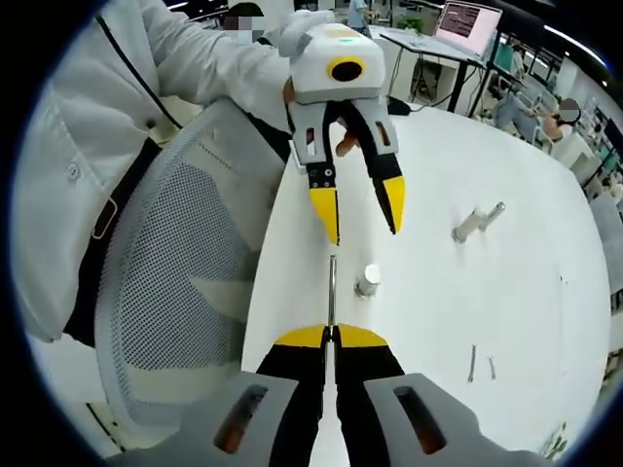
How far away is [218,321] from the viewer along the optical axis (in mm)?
232

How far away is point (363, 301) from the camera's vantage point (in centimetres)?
23.1

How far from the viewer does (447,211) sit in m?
0.280

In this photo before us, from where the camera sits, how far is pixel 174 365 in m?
0.148

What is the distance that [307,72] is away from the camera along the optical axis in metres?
0.113

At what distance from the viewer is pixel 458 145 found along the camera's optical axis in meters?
0.355

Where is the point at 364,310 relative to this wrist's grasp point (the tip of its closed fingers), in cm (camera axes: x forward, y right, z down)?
(10.0, 4.4, 2.6)

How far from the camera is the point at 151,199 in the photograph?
0.169m

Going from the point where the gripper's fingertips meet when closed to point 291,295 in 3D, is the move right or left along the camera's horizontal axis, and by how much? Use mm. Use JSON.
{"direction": "left", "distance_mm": 42}

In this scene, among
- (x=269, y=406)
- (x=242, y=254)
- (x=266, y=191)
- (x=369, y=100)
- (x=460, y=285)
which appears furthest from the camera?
(x=266, y=191)

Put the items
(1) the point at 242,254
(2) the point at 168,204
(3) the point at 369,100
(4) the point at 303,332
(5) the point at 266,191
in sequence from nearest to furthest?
(4) the point at 303,332
(3) the point at 369,100
(2) the point at 168,204
(1) the point at 242,254
(5) the point at 266,191

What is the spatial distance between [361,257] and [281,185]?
0.170 meters

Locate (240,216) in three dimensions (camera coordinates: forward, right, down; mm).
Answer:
(296, -125, -29)

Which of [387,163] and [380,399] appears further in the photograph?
[387,163]

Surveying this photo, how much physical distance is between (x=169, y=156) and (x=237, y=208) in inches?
5.17

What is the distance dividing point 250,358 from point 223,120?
0.317 m

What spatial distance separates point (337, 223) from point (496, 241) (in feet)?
0.937

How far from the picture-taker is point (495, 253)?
240mm

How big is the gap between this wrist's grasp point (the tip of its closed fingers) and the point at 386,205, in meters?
0.111

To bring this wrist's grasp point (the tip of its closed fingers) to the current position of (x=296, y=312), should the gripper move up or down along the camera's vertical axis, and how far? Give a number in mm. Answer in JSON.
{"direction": "down", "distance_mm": 29}

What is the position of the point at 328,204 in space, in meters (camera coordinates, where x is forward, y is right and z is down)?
(0.165, 0.004, -0.025)

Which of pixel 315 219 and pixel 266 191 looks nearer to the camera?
pixel 315 219

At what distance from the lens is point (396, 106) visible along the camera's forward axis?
39.4cm

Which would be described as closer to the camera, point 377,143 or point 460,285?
point 377,143

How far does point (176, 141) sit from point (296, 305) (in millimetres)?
252

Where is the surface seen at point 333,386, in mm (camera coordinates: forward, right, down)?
(185, 11, 170)
